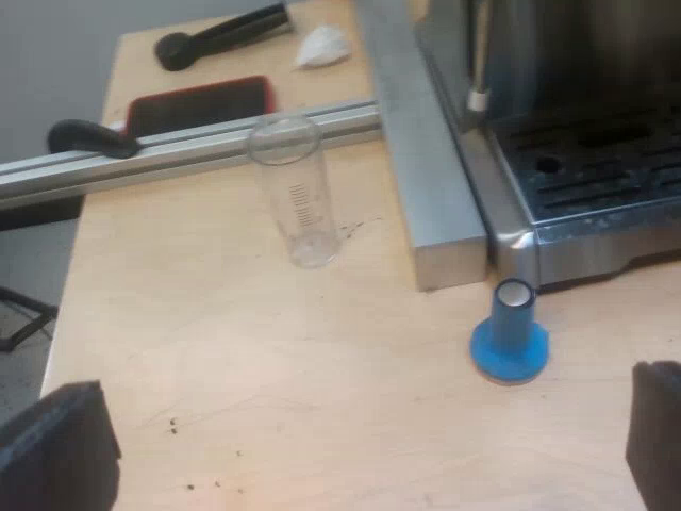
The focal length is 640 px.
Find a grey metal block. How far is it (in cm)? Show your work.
Location: (421, 160)
Edge pixels: (388, 147), (448, 134)
Size in the image = √((448 - 388)² + (147 - 134)²) = 61 px
Real size ≈ 4.9 cm
Distance = focal length · real size / size in the image = 640 · 4.9 / 61 = 51.4 cm
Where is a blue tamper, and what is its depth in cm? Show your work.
Location: (511, 344)
Edge pixels: (486, 318), (548, 350)
Size in the image = √((548 - 486)² + (350 - 318)²) = 70 px
Real size ≈ 4.7 cm
Distance = focal length · real size / size in the image = 640 · 4.7 / 70 = 43.0 cm
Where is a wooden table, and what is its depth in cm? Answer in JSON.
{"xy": [266, 405], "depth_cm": 43.6}
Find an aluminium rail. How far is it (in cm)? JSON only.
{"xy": [159, 149], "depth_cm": 59.4}
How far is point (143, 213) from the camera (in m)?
0.579
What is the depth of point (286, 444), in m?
0.416
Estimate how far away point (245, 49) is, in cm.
73.9
